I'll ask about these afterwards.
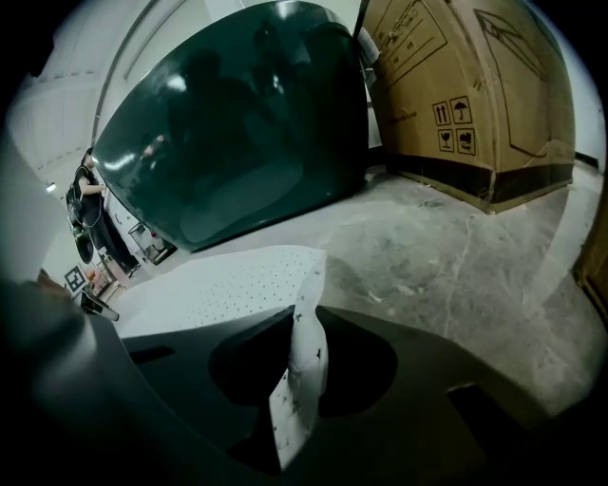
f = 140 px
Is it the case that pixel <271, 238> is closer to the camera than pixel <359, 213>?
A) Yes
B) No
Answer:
B
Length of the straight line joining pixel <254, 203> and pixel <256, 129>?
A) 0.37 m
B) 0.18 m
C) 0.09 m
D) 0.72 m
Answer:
B
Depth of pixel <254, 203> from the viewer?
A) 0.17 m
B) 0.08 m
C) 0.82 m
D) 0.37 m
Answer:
D
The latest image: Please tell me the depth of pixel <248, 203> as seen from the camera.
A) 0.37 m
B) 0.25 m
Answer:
A
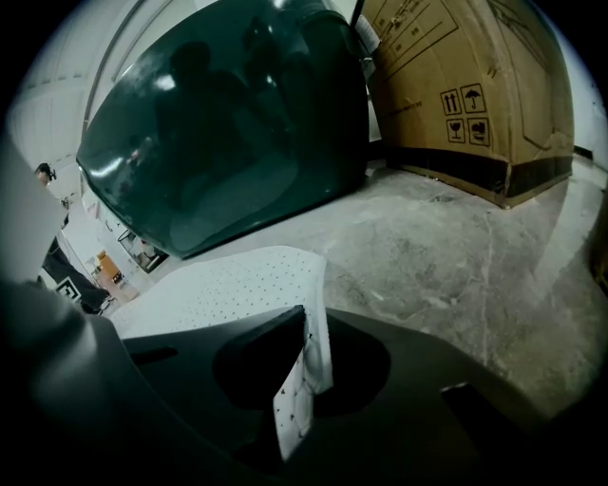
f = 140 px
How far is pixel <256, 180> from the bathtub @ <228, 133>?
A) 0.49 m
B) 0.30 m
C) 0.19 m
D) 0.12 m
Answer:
D
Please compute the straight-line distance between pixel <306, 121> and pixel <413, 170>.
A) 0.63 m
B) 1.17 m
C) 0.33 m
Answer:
C
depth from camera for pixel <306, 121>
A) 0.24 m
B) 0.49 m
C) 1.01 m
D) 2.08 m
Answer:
A
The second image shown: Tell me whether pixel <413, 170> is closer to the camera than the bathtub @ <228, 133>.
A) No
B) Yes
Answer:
A
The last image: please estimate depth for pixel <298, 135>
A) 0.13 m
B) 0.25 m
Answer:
B
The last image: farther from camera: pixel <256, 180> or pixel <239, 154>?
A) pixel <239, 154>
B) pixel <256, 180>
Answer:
B
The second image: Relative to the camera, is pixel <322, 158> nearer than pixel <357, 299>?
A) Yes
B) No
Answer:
B
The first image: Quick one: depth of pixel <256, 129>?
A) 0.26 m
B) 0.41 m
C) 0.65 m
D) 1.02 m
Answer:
A
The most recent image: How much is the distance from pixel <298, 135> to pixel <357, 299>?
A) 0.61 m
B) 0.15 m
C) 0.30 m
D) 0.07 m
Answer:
C
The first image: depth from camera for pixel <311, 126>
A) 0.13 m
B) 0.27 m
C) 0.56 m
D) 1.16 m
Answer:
B
